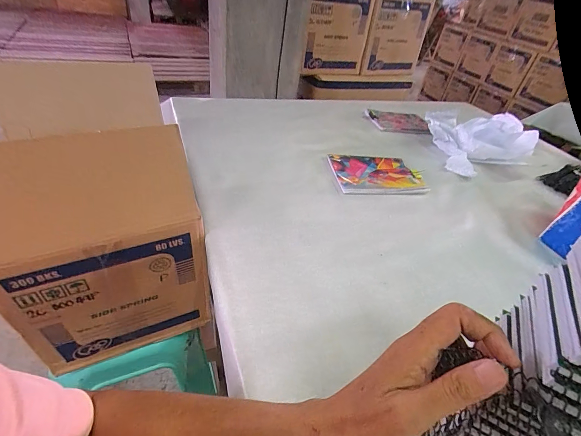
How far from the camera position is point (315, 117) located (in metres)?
0.909

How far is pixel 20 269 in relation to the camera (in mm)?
387

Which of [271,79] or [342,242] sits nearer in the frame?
[342,242]

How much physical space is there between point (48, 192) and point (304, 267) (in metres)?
0.356

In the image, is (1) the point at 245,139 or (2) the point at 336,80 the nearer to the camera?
(1) the point at 245,139

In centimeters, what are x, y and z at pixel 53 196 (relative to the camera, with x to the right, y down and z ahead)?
(-29.5, -2.7, 39.2)

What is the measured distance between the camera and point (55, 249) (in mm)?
403

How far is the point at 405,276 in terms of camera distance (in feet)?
1.632

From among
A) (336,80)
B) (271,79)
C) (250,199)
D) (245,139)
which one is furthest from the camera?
(336,80)

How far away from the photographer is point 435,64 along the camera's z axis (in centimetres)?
194.6

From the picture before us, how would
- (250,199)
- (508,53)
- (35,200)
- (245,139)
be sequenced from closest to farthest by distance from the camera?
(35,200) → (250,199) → (245,139) → (508,53)

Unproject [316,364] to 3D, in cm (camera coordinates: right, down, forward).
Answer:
(3.1, 17.6, 38.0)

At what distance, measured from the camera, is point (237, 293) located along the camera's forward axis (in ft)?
1.438

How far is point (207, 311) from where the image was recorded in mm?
633

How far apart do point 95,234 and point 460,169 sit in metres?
0.758

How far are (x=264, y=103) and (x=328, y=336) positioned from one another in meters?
0.741

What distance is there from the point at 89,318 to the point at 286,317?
0.323 metres

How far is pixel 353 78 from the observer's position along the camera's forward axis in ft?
3.765

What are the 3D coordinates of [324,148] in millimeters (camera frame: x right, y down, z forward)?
(83, -172, 783)

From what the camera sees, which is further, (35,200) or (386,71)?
(386,71)

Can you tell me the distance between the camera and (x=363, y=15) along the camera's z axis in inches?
40.16

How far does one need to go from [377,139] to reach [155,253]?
633 mm

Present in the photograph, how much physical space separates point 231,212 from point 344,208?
213 millimetres
